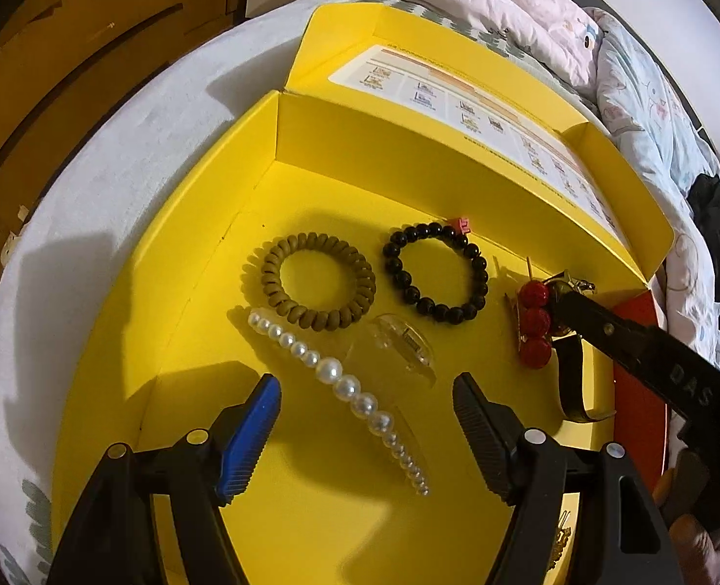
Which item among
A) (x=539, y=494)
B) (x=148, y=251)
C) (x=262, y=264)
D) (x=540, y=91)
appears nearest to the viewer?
(x=539, y=494)

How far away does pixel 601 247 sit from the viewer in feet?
0.548

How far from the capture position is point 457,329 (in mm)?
160

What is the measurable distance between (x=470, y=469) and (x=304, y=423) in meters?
0.089

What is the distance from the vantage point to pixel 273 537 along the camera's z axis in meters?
0.097

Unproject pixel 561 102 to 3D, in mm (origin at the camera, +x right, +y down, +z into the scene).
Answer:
(271, -260, 280)

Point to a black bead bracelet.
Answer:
(436, 275)

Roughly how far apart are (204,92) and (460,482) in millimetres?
317

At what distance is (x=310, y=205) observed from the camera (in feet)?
0.567

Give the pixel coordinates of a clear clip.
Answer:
(404,346)

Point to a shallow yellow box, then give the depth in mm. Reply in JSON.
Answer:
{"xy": [116, 353], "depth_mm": 80}

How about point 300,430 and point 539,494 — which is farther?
point 300,430

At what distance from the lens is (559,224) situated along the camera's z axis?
167mm

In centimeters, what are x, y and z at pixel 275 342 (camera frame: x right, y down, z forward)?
(-3.9, 2.3, 13.5)

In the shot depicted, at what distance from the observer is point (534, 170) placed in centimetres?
17.6

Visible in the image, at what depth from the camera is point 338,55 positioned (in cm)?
18.7

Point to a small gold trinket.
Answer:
[565,539]

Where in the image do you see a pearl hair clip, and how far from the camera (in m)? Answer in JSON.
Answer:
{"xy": [346, 388], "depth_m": 0.107}

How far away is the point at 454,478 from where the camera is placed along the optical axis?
12.6 centimetres

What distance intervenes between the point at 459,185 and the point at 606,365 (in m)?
0.195

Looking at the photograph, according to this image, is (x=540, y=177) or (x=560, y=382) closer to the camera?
(x=560, y=382)

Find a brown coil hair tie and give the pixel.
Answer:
(319, 288)

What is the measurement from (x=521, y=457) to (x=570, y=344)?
4.81 inches
